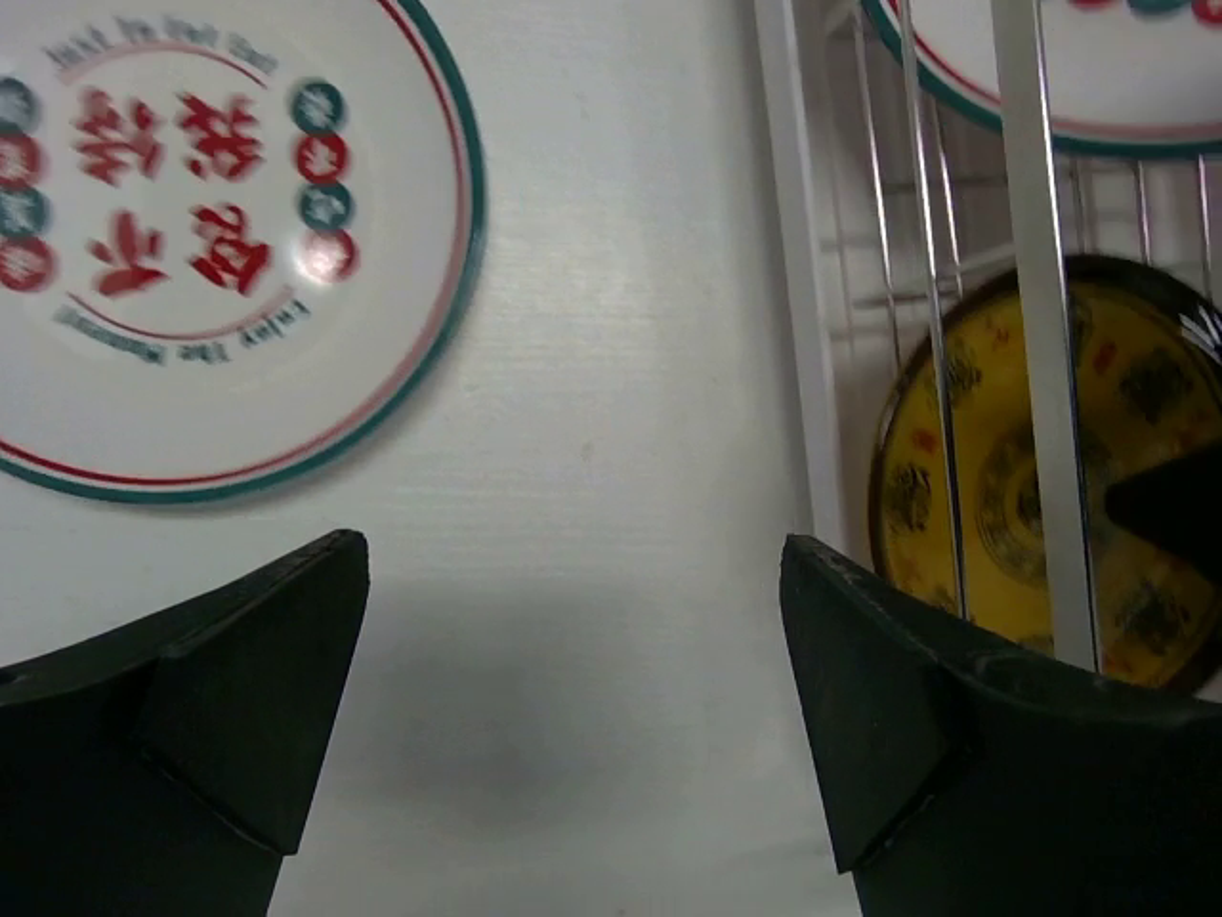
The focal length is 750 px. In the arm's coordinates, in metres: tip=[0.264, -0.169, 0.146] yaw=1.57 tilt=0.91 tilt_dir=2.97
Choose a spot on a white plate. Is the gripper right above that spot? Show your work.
White plate: pixel (1135, 65)
Where the gripper would land: (511, 513)
Error right in the image ~ 0.158 m
Error up in the image ~ 0.126 m
Image right, in the arm's axes = (cos(yaw), sin(yaw)) = (cos(1.57), sin(1.57)) = (0.001, 1.000)
Image up, in the arm's axes = (-sin(yaw), cos(yaw)) = (-1.000, 0.001)
Move = error right * image right + error up * image up = 0.158 * (0.001, 1.000) + 0.126 * (-1.000, 0.001) = (-0.126, 0.158) m
Target = tip + move = (0.264, -0.169) + (-0.126, 0.158) = (0.138, -0.011) m
Length of the move = sqrt((-0.126)**2 + 0.158**2) = 0.202 m
Lined up (within 0.02 m)? 0.202 >= 0.02, so no
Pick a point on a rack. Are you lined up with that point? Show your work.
Rack: pixel (902, 214)
Where the gripper would land: (511, 513)
Error right in the image ~ 0.152 m
Error up in the image ~ 0.117 m
Image right, in the arm's axes = (cos(yaw), sin(yaw)) = (cos(1.57), sin(1.57)) = (0.001, 1.000)
Image up, in the arm's axes = (-sin(yaw), cos(yaw)) = (-1.000, 0.001)
Move = error right * image right + error up * image up = 0.152 * (0.001, 1.000) + 0.117 * (-1.000, 0.001) = (-0.117, 0.152) m
Target = tip + move = (0.264, -0.169) + (-0.117, 0.152) = (0.147, -0.017) m
Length of the move = sqrt((-0.117)**2 + 0.152**2) = 0.192 m
Lined up (within 0.02 m)? 0.192 >= 0.02, so no
